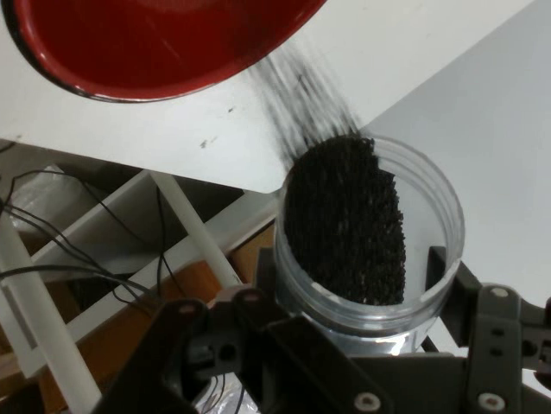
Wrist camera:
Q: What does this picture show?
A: A black robotic gripper holds a clear round container of dark grains, with grains streaming through the air near a red dish with a dark rim, above a white surface with a frame and cables below.
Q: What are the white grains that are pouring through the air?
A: The grains pouring through the air are black or very dark, not white.
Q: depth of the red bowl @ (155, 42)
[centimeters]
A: 24.6 centimetres or so.
